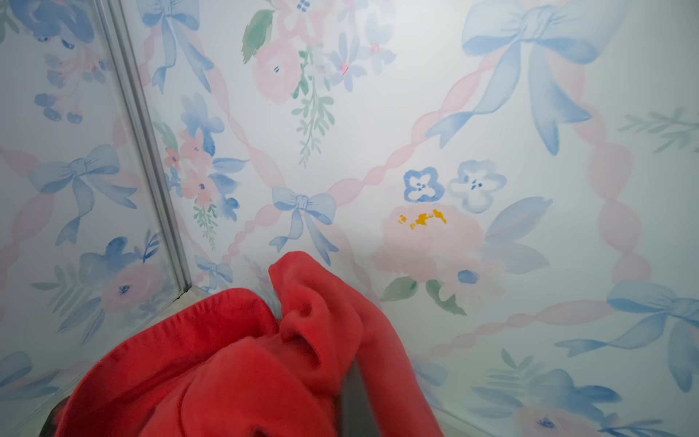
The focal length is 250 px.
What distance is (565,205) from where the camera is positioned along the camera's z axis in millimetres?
321

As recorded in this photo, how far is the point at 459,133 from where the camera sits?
337mm

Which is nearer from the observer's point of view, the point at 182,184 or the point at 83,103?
the point at 83,103

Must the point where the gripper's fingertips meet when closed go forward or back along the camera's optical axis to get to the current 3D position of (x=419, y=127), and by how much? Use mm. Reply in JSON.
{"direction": "forward", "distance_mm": 259}

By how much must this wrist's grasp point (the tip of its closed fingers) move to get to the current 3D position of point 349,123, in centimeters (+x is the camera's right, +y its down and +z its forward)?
(2.7, -19.1, 29.6)

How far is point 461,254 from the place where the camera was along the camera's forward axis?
403 mm

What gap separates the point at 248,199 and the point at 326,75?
0.293 metres

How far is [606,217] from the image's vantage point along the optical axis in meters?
0.309

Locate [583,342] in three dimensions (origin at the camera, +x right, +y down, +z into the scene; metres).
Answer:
(0.391, 0.181, 0.380)

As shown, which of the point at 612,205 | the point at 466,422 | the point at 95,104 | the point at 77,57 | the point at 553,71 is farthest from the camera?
the point at 466,422

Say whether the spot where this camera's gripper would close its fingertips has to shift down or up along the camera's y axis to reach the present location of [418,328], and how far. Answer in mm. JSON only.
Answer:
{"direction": "down", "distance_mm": 163}

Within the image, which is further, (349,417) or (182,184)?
(182,184)

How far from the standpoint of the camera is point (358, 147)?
0.399 m

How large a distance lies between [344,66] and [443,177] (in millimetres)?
213

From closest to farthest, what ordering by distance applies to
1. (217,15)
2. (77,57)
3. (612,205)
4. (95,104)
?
(612,205) < (217,15) < (77,57) < (95,104)

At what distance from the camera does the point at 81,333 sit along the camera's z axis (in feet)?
1.841

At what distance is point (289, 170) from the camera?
1.538 ft

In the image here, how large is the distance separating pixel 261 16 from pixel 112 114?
385 mm

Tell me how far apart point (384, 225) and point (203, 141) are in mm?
411

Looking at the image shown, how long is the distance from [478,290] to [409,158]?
0.801ft

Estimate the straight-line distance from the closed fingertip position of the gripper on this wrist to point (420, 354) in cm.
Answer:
52.2

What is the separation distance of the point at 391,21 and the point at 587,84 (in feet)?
0.766

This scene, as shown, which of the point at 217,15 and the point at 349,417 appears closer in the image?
the point at 349,417

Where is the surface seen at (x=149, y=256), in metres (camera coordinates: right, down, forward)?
(-0.498, 0.098, 0.667)

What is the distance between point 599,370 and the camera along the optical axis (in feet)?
1.267

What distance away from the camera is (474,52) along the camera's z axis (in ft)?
0.972

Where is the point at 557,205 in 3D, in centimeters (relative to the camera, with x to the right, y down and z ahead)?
(30.0, -1.6, 32.4)
